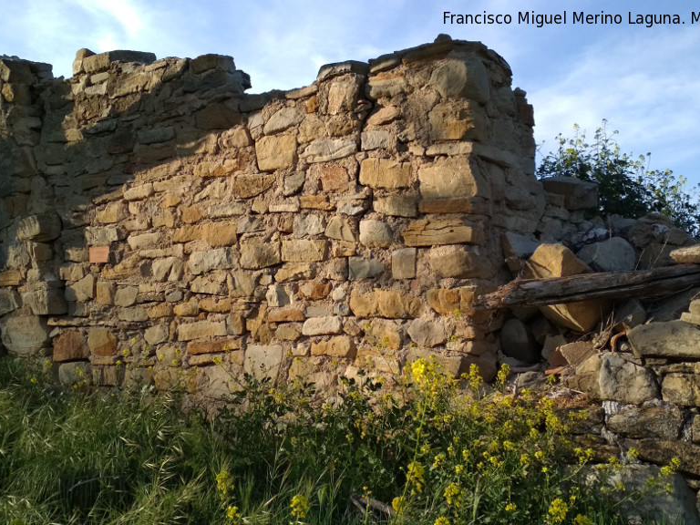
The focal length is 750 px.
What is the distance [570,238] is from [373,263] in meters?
1.31

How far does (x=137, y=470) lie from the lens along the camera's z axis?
3607 millimetres

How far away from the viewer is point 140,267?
17.1 feet

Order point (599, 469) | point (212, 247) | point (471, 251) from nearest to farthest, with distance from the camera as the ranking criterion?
point (599, 469), point (471, 251), point (212, 247)

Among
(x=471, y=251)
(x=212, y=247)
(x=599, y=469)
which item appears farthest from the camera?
(x=212, y=247)

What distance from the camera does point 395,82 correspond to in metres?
4.31

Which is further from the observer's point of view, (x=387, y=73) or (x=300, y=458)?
(x=387, y=73)

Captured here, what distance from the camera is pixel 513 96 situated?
4543 mm

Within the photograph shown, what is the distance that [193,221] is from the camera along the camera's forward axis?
197 inches

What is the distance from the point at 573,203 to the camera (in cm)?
492

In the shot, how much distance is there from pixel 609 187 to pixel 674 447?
3527mm

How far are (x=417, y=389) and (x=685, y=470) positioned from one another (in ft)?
4.07

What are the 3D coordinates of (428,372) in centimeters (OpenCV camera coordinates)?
(37, 52, 358)

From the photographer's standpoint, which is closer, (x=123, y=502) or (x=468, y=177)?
(x=123, y=502)

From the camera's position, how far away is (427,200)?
413cm

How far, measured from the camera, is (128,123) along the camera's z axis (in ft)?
17.5

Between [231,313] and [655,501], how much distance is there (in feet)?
8.78

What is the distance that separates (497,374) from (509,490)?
0.91 meters

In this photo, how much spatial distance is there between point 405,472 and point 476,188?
1526mm

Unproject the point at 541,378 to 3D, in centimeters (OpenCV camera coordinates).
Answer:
(97, 59, 383)

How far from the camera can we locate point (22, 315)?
5.69 metres

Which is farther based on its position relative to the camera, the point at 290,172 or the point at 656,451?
the point at 290,172

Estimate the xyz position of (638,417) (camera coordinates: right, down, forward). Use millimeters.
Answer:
(1279, 690, 3385)
